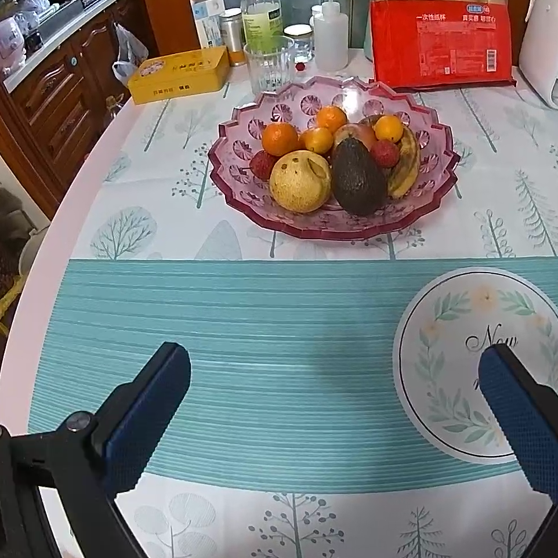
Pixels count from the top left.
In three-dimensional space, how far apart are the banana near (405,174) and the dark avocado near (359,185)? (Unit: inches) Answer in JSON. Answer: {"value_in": 2.3}
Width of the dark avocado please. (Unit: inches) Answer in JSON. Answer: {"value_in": 2.1}
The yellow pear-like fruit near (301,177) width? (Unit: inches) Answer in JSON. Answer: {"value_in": 2.6}
